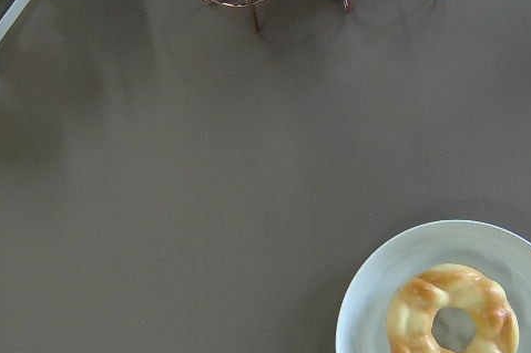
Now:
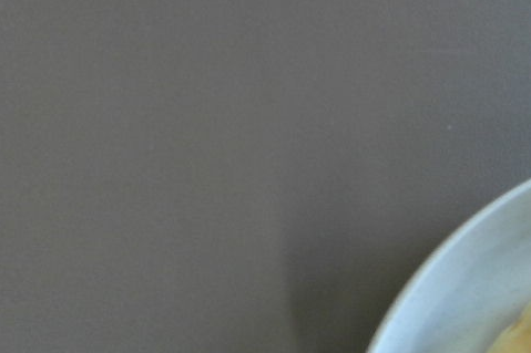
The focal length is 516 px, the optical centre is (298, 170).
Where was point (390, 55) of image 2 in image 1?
[345, 194]
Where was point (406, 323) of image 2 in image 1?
[358, 293]
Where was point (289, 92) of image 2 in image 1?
[309, 212]
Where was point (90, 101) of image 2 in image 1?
[238, 222]
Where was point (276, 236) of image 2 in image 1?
[309, 266]
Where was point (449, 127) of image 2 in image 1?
[371, 219]
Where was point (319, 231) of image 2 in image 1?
[325, 263]
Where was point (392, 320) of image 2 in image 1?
[352, 292]
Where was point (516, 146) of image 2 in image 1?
[398, 223]
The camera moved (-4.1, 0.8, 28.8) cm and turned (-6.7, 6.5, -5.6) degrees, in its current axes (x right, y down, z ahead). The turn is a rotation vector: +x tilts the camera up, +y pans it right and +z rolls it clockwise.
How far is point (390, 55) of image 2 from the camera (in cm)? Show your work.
In image 1: (345, 194)
Lens distortion: small
With the camera's turn undone = (345, 194) rotated by (6.7, -6.5, 5.6) degrees = (287, 135)
Disparity in x = 287 - 390 = -103 px
Pixels from centre = 287 - 298 = -11 px
Depth = (focal length * move right - pixels from centre * move ahead) / disparity = (516 * (-4.1) - (-11) * 28.8) / (-103) = (-2115.6 - (-316.8)) / (-103) = -1798.8 / (-103) = 17.5 cm
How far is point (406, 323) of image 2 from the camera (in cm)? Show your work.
In image 1: (358, 293)
Lens distortion: small
With the camera's turn undone = (358, 293) rotated by (6.7, -6.5, 5.6) degrees = (290, 232)
Disparity in x = 290 - 406 = -116 px
Pixels from centre = 290 - 298 = -8 px
Depth = (focal length * move right - pixels from centre * move ahead) / disparity = (516 * (-4.1) - (-8) * 28.8) / (-116) = (-2115.6 - (-230.4)) / (-116) = -1885.2 / (-116) = 16.3 cm
